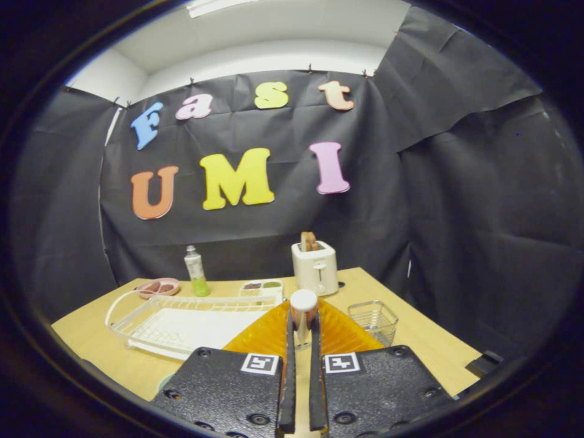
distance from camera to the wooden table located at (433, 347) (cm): 20.9
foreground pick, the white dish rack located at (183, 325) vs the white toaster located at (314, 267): white dish rack
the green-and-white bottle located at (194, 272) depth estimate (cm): 61.3
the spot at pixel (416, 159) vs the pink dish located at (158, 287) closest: pink dish located at (158, 287)
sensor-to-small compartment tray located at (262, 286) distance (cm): 67.8
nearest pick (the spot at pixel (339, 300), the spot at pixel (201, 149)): spot at pixel (339, 300)
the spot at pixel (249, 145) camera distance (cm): 90.9
